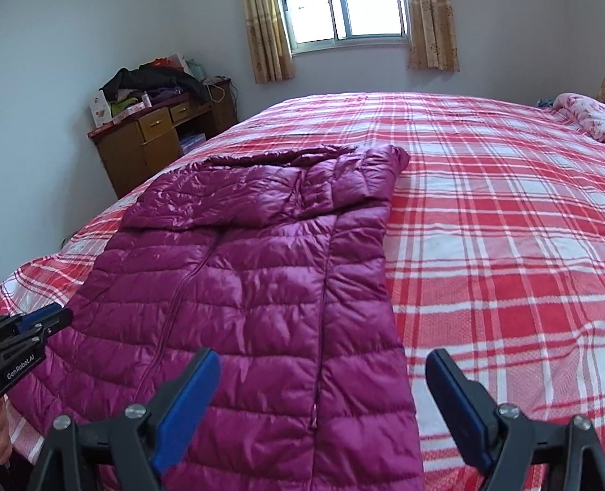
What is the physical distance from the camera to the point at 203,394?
0.093m

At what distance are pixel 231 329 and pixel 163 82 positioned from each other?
7.006 ft

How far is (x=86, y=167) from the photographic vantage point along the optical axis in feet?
5.308

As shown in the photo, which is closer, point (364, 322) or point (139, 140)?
point (364, 322)

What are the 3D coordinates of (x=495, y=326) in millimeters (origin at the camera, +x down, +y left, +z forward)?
(58, -145, 178)

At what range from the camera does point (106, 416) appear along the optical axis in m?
0.177

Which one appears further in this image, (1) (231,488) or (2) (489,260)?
(2) (489,260)

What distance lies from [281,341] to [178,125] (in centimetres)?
207.1

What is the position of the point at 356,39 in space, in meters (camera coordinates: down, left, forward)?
(-1.593, -0.381, 1.793)

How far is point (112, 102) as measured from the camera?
1.552 metres

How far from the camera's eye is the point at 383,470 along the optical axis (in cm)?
11.3

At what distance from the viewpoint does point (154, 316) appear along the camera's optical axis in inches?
9.85

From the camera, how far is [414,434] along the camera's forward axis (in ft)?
0.419

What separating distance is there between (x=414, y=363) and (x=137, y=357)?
22.9 cm

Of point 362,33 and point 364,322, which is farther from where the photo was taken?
point 362,33

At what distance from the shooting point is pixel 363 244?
25.9cm

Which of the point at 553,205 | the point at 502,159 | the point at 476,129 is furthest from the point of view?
the point at 476,129

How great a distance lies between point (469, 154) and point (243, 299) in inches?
18.81

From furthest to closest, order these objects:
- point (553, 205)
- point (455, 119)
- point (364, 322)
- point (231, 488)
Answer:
1. point (455, 119)
2. point (553, 205)
3. point (364, 322)
4. point (231, 488)

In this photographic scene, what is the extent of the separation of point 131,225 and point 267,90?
7.329ft

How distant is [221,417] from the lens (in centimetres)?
16.2

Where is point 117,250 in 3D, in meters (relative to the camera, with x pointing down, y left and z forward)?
(0.001, 0.271, 0.364)

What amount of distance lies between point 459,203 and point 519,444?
335 millimetres
